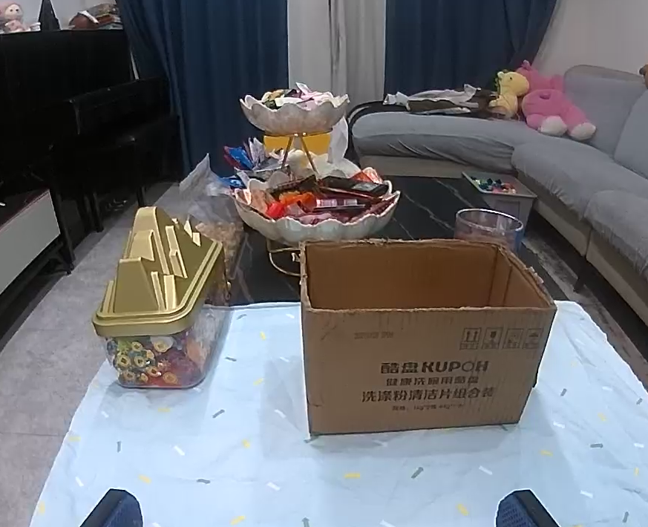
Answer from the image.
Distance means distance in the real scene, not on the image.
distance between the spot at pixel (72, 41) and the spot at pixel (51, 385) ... 1.8 metres
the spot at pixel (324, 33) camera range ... 2.5 metres
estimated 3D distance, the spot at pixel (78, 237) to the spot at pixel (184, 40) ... 1.4 metres
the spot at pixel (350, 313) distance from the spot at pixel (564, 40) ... 3.2 metres
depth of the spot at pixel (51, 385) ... 1.1 metres
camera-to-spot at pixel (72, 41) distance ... 2.0 metres
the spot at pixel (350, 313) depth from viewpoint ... 0.4 metres
